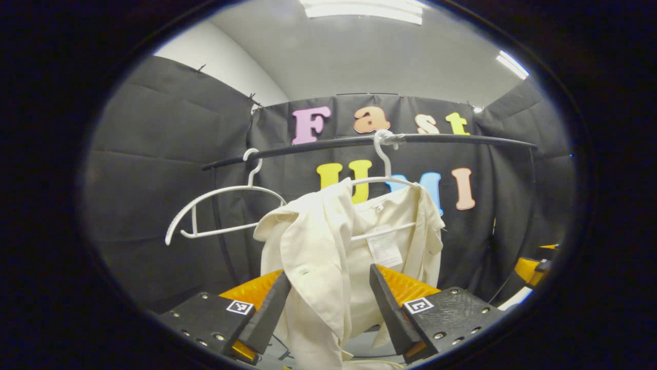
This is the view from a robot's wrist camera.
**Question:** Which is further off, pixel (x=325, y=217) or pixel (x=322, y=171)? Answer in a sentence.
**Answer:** Of pixel (x=325, y=217) and pixel (x=322, y=171), the one farther from the camera is pixel (x=322, y=171).

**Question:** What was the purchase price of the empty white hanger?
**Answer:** The photo cannot show its price.

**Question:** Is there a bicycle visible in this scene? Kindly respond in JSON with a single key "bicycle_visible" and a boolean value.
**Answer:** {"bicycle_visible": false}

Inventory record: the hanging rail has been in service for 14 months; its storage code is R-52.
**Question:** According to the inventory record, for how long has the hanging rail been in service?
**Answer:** 14 months

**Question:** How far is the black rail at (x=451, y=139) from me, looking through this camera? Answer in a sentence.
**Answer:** In this image, the depth of the black rail at (x=451, y=139) is roughly 24.7 centimeters.

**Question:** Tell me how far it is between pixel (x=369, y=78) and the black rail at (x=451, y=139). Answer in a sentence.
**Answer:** The real-world distance between pixel (x=369, y=78) and the black rail at (x=451, y=139) is approximately 280.0 centimeters.

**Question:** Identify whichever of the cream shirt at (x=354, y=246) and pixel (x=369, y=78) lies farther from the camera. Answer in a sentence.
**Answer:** Comparing how far the cream shirt at (x=354, y=246) and pixel (x=369, y=78) are from the camera, the farther is pixel (x=369, y=78).

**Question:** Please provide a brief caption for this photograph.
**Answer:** Gripper before a garment on a hanger

